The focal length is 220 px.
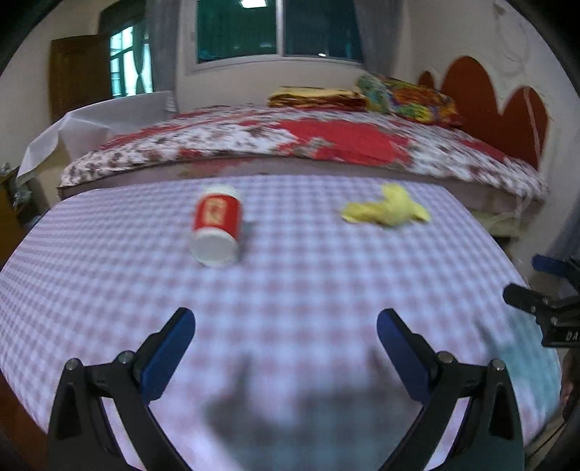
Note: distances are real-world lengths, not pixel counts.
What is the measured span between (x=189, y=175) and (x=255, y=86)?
166.0cm

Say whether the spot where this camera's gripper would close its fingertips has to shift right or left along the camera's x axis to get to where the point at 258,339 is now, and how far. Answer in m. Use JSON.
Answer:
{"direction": "left", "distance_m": 0.022}

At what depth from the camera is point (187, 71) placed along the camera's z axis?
143.9cm

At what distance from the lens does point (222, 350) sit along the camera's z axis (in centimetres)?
17.2

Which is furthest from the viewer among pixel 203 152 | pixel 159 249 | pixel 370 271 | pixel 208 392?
pixel 203 152

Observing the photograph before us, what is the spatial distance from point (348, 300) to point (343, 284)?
0.066 ft

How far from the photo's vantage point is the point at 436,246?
262 mm

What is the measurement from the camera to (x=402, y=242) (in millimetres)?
273

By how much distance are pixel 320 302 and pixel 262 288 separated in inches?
2.38

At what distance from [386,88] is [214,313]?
1.526 metres

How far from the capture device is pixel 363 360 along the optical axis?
0.526 ft

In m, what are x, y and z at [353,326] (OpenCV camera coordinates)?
(0.064, 0.072, 0.187)

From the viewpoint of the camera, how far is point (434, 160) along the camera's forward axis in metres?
0.429

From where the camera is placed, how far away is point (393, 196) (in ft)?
0.890

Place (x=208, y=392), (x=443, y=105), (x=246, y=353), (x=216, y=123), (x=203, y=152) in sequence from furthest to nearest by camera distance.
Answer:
(x=443, y=105) → (x=216, y=123) → (x=203, y=152) → (x=246, y=353) → (x=208, y=392)

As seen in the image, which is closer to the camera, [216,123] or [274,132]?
[274,132]

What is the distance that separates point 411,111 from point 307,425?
1.446 meters

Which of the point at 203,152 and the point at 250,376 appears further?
the point at 203,152

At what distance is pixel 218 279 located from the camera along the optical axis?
235 mm

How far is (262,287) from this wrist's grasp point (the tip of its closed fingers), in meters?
0.099

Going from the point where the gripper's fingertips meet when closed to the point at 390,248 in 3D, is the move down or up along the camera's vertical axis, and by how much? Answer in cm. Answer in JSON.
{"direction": "up", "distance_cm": 3.3}

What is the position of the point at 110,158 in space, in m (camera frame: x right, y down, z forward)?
(-0.495, -0.252, 0.451)

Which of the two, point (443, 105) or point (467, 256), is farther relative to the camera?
point (443, 105)

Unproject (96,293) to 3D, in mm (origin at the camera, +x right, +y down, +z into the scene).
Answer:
(-241, 59, 206)

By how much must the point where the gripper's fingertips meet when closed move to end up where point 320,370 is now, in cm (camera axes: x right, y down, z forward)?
(3.0, 6.4, 2.7)

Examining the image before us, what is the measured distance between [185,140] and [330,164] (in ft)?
1.136

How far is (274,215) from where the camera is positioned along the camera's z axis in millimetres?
332
